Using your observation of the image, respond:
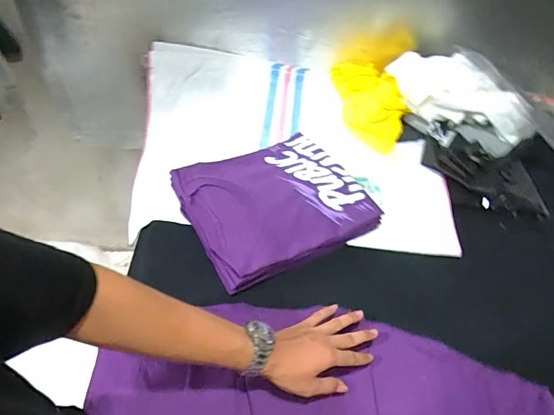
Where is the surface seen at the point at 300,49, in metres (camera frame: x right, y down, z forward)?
(0.061, -0.408, 1.033)

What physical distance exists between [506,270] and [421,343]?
1.011ft

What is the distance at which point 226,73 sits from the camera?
3.552 feet

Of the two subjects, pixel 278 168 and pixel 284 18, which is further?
pixel 284 18

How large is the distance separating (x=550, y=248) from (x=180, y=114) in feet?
3.209

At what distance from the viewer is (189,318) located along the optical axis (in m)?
0.467

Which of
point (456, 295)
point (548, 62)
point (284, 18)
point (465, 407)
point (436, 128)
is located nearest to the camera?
point (465, 407)

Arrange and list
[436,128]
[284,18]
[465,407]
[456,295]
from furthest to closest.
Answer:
[284,18]
[436,128]
[456,295]
[465,407]

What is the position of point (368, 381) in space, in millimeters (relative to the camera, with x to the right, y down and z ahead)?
(137, 260, 600)

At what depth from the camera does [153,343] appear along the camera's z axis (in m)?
0.442

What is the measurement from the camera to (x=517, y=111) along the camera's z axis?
2.884ft

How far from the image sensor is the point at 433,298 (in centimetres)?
75.4

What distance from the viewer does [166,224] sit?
76.0cm

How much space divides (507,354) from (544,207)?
0.323 m

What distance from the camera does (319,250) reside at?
727 mm

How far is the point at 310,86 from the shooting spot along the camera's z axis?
42.23 inches

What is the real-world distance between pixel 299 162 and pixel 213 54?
1.353 ft

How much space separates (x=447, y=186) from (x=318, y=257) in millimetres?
338

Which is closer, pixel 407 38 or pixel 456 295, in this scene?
pixel 456 295

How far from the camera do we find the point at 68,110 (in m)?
1.178

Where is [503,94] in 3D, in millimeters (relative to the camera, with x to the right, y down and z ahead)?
(490, -246, 870)

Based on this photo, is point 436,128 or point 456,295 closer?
point 456,295

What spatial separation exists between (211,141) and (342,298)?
66.4 centimetres
